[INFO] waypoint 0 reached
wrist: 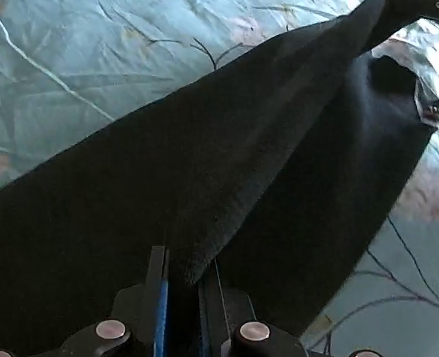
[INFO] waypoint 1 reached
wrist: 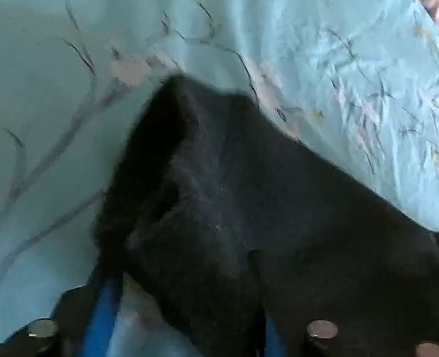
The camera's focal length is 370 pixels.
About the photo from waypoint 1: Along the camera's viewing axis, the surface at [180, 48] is 24.8 centimeters out.
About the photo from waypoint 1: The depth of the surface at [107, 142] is 18.1 centimeters.
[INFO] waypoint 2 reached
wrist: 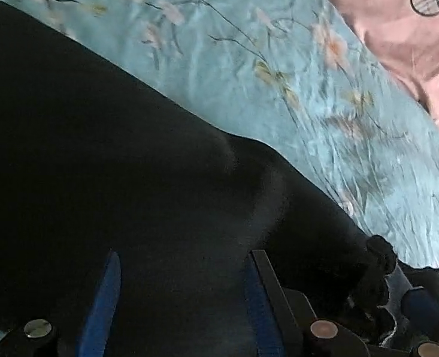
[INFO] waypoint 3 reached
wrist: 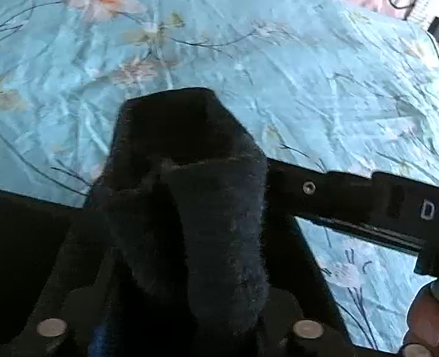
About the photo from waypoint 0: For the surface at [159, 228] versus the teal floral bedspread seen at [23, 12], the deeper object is the teal floral bedspread seen at [23, 12].
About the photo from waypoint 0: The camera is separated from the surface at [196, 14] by 29.1 centimeters.
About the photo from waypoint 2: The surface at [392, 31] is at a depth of 64.4 centimeters.
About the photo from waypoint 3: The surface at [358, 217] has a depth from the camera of 12.8 centimeters.
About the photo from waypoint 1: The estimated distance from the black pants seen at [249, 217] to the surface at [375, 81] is 29.2 centimeters.
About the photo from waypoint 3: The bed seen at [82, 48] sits 36.0 centimeters from the camera.
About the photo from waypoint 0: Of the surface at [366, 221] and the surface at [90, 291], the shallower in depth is the surface at [90, 291].
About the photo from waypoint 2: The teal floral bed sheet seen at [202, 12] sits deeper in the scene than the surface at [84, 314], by 25.9 centimeters.
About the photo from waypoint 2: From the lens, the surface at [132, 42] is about 25.6 centimeters away.
